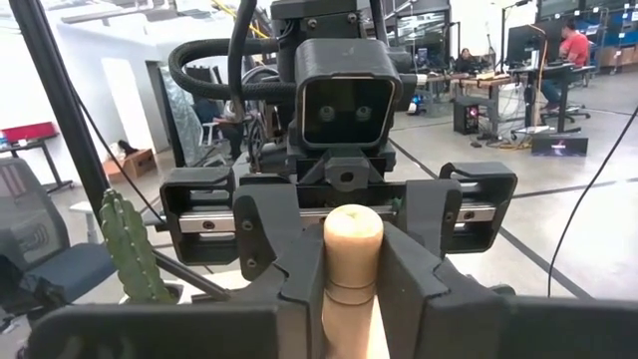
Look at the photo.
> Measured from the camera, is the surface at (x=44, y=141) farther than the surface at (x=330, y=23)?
Yes
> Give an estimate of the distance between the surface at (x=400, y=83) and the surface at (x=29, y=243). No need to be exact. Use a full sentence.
The straight-line distance between the surface at (x=400, y=83) and the surface at (x=29, y=243) is 2.4 metres.
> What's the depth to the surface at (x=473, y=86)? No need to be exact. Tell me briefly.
The scene depth at the surface at (x=473, y=86) is 5.2 metres.
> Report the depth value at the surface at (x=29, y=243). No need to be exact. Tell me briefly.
The scene depth at the surface at (x=29, y=243) is 1.8 metres.
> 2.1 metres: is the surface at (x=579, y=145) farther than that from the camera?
Yes
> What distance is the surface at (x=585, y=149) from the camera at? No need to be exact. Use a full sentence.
In this image, the depth of the surface at (x=585, y=149) is roughly 3.6 metres.
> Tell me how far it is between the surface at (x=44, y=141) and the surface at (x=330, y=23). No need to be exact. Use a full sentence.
The distance separating the surface at (x=44, y=141) and the surface at (x=330, y=23) is roughly 6.4 metres.
